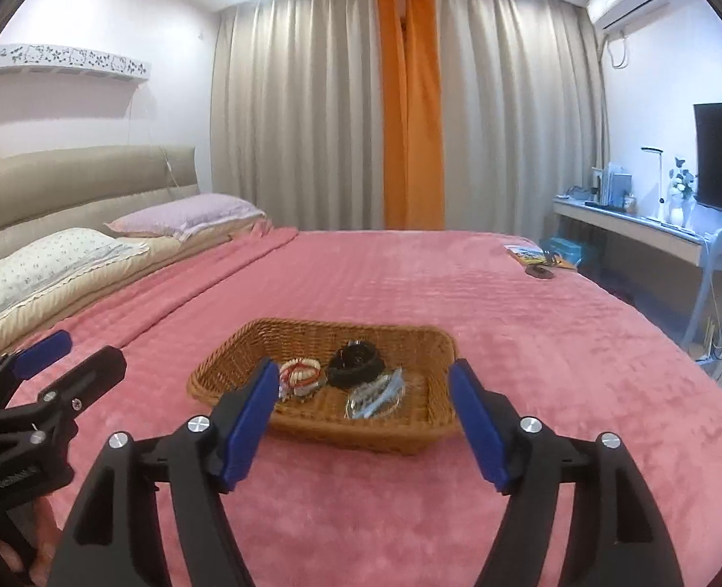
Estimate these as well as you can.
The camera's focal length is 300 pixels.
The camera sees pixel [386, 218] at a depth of 2.03 m.
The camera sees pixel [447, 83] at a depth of 1.65 m.
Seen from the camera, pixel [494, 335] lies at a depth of 0.46 m.
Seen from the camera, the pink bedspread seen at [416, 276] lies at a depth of 0.77 m.
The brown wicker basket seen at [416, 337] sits 0.38 m from the camera.
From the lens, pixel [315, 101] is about 1.78 m away.
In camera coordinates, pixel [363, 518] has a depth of 0.19 m.
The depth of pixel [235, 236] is 1.22 m.
